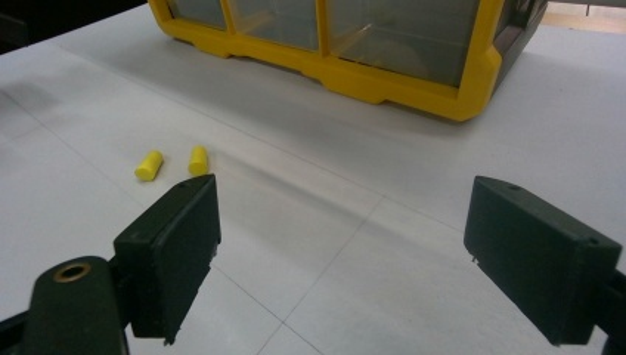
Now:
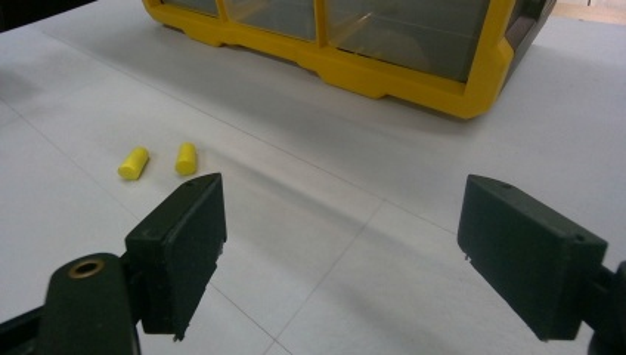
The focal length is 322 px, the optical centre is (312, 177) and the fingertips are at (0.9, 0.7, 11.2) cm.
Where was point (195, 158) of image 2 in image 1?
[206, 160]
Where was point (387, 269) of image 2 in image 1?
[386, 259]
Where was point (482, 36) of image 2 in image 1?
[471, 44]
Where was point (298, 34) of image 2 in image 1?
[302, 45]
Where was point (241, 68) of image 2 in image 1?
[248, 78]
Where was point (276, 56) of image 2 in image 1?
[281, 66]
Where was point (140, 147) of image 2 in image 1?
[155, 150]
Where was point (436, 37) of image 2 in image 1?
[430, 46]
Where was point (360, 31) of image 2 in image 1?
[361, 42]
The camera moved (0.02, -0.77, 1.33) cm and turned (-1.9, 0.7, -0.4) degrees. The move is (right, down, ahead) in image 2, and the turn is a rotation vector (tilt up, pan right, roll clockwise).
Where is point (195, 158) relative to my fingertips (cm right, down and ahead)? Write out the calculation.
Match in image 1: (206, 160)
Lens distortion: small
With the camera's turn undone = (206, 160) rotated by (1.9, -0.7, 0.4) degrees = (202, 148)
Disparity in y = 148 - 158 = -10 px
Pixels from centre = 148 - 177 = -29 px
Depth = (focal length * move down - pixels from centre * move ahead) / disparity = (322 * (-0.77) - (-29) * 1.33) / (-10) = (-247.94 - (-38.57)) / (-10) = -209.37 / (-10) = 20.9 cm
Right of the camera = (x - centre x) * depth / focal length = (195 - 312) * 20.9 / 322 = -7.6 cm
Down from the camera = (y - centre y) * depth / focal length = (158 - 177) * 20.9 / 322 = -1.2 cm
From the fingertips = (right, down, depth) - fingertips = (-7.6, -1.2, 20.9) - (0.9, 0.7, 11.2) = (-8.5, -1.9, 9.7) cm
Between the fingers? no
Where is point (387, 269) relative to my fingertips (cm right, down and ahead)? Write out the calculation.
Match in image 1: (386, 259)
Lens distortion: small
With the camera's turn undone = (386, 259) rotated by (1.9, -0.7, 0.4) degrees = (381, 248)
Disparity in y = 248 - 269 = -21 px
Pixels from centre = 248 - 177 = 71 px
Depth = (focal length * move down - pixels from centre * move ahead) / disparity = (322 * (-0.77) - 71 * 1.33) / (-21) = (-247.94 - 94.43) / (-21) = -342.37 / (-21) = 16.3 cm
Right of the camera = (x - centre x) * depth / focal length = (387 - 312) * 16.3 / 322 = 3.8 cm
Down from the camera = (y - centre y) * depth / focal length = (269 - 177) * 16.3 / 322 = 4.7 cm
From the fingertips = (right, down, depth) - fingertips = (3.8, 4.7, 16.3) - (0.9, 0.7, 11.2) = (2.9, 4.0, 5.1) cm
Between the fingers? no
